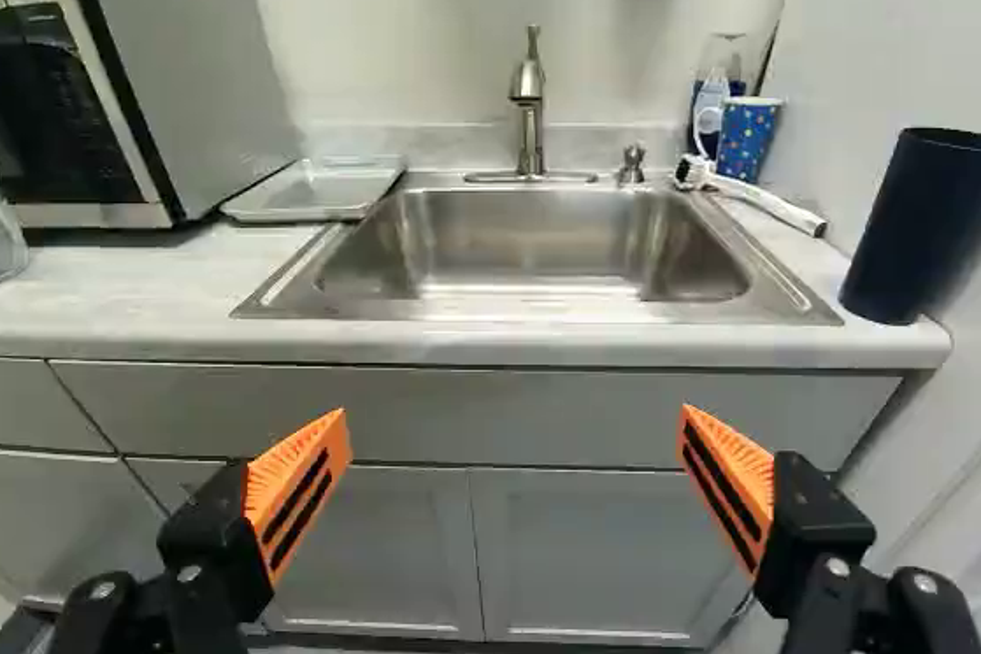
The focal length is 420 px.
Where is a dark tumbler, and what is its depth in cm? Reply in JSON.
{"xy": [930, 228], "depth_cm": 34.9}
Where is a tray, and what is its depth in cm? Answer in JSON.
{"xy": [315, 193], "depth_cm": 75.1}
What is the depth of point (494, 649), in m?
0.890
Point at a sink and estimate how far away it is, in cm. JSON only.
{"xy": [529, 253], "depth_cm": 84.0}
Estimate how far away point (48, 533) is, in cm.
68.1
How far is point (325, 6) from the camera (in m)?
0.759
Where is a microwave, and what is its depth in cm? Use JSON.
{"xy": [197, 86], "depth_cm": 59.1}
